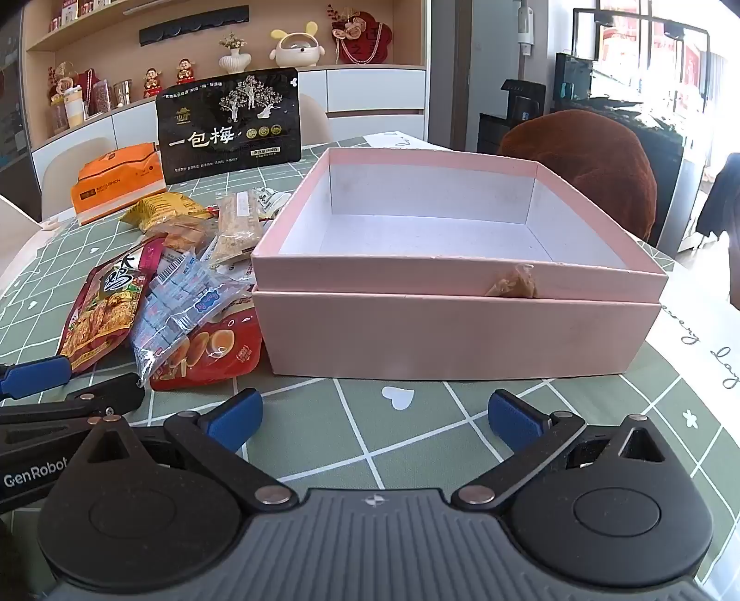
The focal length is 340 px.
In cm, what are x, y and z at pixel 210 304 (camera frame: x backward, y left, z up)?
(-17.0, 8.7, 0.3)

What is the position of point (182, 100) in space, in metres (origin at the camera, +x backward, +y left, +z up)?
(-0.409, 0.304, 0.336)

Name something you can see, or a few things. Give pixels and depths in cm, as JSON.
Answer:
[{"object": "empty pink box", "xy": [458, 333], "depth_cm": 14.6}]

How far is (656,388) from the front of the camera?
0.15 meters

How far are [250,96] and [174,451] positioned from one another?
0.55 metres

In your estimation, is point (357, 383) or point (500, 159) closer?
point (357, 383)

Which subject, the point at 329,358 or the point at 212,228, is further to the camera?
the point at 212,228

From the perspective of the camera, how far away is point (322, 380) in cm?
16.8

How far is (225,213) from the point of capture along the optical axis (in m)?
0.23

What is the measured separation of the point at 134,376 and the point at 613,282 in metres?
0.23

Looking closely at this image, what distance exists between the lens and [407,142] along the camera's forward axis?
0.57 meters

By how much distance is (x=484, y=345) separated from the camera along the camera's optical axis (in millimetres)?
150

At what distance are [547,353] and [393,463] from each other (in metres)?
0.09

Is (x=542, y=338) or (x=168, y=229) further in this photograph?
(x=168, y=229)

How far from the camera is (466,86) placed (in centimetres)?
261.3

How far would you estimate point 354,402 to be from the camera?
0.16 m

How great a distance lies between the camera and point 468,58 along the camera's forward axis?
8.047 feet

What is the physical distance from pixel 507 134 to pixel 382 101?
567mm
